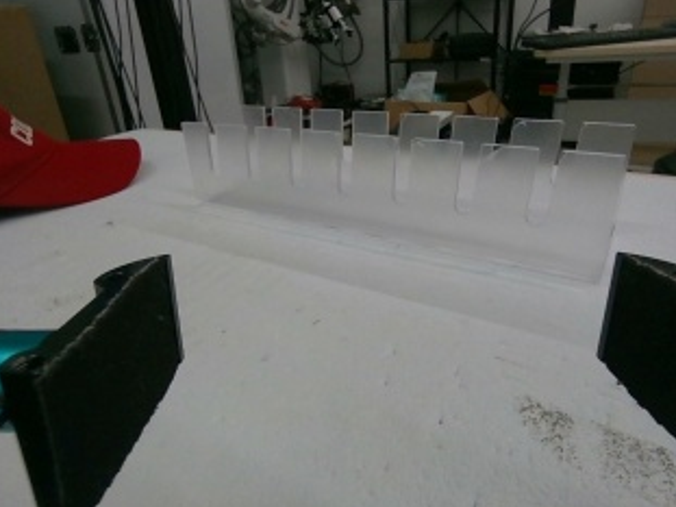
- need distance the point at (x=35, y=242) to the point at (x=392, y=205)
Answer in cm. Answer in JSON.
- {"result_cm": 26.0}
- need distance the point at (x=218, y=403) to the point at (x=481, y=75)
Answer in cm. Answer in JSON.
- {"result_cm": 325.2}
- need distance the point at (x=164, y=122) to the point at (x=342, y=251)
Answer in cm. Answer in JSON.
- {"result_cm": 137.9}
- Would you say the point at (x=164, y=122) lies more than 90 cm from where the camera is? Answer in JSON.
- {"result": true}
